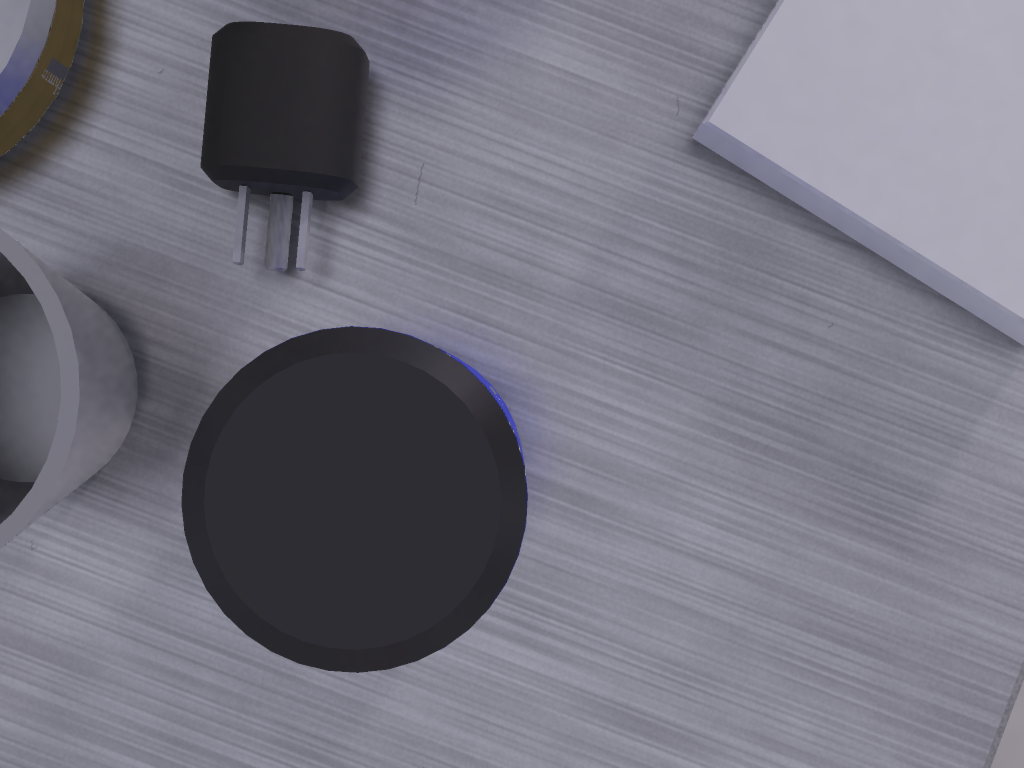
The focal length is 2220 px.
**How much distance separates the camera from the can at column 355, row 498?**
Relative to the camera, the can at column 355, row 498 sits at a depth of 33.6 cm.

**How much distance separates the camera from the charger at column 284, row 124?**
Relative to the camera, the charger at column 284, row 124 sits at a depth of 43.1 cm.

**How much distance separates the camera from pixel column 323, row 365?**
Relative to the camera, pixel column 323, row 365 sits at a depth of 33.6 cm.

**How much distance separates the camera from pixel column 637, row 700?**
Relative to the camera, pixel column 637, row 700 sits at a depth of 47.0 cm.

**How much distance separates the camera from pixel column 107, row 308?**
Relative to the camera, pixel column 107, row 308 sits at a depth of 47.0 cm.

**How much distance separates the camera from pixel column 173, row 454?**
Relative to the camera, pixel column 173, row 454 sits at a depth of 47.0 cm.

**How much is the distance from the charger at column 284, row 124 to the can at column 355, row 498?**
The segment joining the charger at column 284, row 124 and the can at column 355, row 498 has a length of 11.9 cm.

